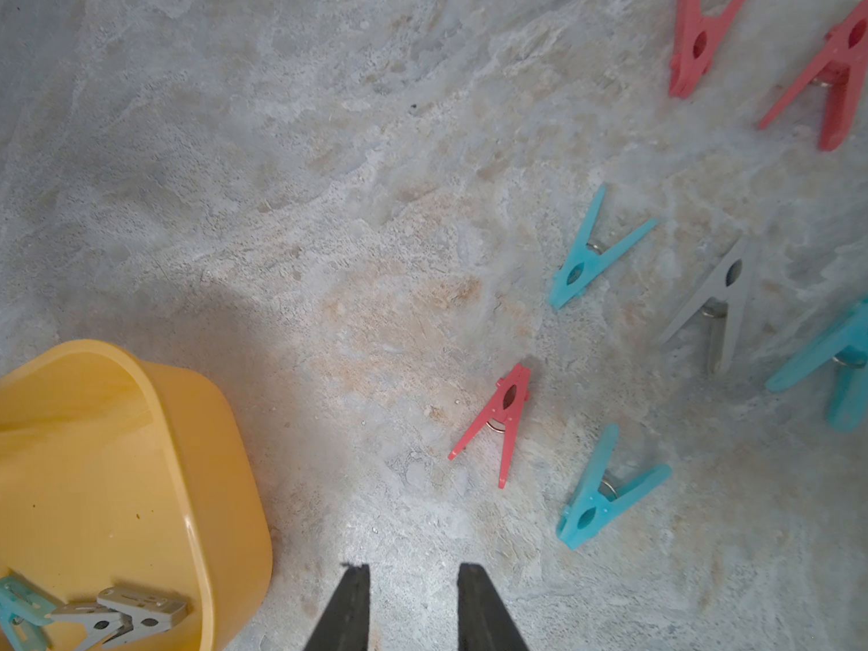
<question>Would the grey clothespin located at (718, 298) need to be nudged right or left to be horizontally centred in the image? Return JSON.</question>
<answer>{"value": "left"}</answer>
<question>Say the teal clothespin located at (856, 341) slides left. Does it end up farther from the gripper? Return JSON.</question>
<answer>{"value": false}</answer>
<question>Compared to the red clothespin located at (837, 68), is the grey clothespin located at (718, 298) down or up on screen? Return JSON.</question>
<answer>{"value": "down"}</answer>
